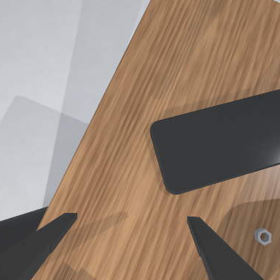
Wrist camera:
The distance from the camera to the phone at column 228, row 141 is 21.1 centimetres.
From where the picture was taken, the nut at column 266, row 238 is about 20.0 centimetres away.
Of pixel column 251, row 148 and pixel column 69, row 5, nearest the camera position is pixel column 251, row 148.
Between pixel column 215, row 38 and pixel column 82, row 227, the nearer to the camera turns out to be pixel column 82, row 227.
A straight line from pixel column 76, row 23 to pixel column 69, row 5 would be 9.0 centimetres long.
